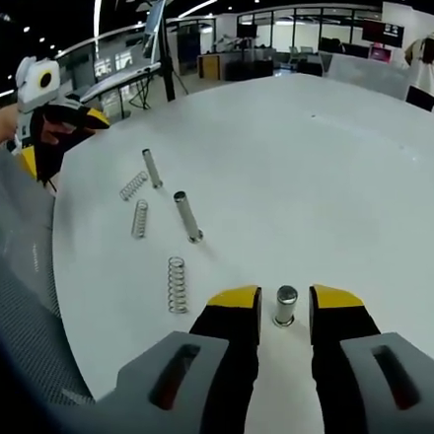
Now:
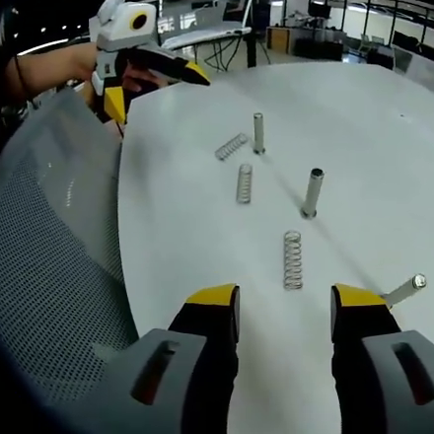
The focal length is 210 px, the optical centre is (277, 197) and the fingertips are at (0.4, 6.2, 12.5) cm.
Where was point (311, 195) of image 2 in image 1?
[186, 219]
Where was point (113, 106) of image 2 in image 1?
[28, 165]
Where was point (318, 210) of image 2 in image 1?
[204, 232]
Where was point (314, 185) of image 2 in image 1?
[182, 209]
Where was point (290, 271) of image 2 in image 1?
[174, 296]
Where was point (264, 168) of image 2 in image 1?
[160, 200]
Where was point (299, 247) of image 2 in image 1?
[183, 272]
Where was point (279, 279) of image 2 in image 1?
[166, 305]
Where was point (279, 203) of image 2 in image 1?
[171, 231]
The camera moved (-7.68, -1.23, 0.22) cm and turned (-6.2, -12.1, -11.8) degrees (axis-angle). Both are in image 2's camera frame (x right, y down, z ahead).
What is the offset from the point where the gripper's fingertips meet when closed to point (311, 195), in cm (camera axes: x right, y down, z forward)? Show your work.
Same point in image 1: (186, 219)
Lens distortion: too large to triangulate
Depth ≈ 19.0 cm
Right of the camera = (x - centre x) * depth / focal length = (311 - 277) * 19.0 / 210 = 3.1 cm
Down from the camera = (y - centre y) * depth / focal length = (195 - 197) * 19.0 / 210 = -0.2 cm
From the fingertips = (right, down, depth) - fingertips = (3.1, -0.2, 19.0) - (0.4, 6.2, 12.5) = (2.7, -6.4, 6.5) cm
Is that point where the fingertips would close? no
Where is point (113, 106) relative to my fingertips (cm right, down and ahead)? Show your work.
Same point in image 1: (28, 165)
Lens distortion: too large to triangulate
Depth ≈ 14.0 cm
Right of the camera ≈ -15.7 cm
Down from the camera ≈ -8.7 cm
From the fingertips = (right, down, depth) - fingertips = (-15.7, -8.7, 14.0) - (0.4, 6.2, 12.5) = (-16.1, -14.9, 1.5) cm
Is that point where the fingertips would close? no
